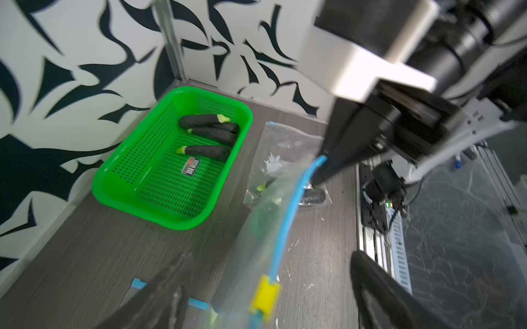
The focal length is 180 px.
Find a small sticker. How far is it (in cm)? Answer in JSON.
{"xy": [191, 166], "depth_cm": 52.8}
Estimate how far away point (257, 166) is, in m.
0.563
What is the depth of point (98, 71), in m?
0.456
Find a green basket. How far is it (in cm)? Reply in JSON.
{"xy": [141, 184], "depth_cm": 48.2}
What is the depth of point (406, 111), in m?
0.122
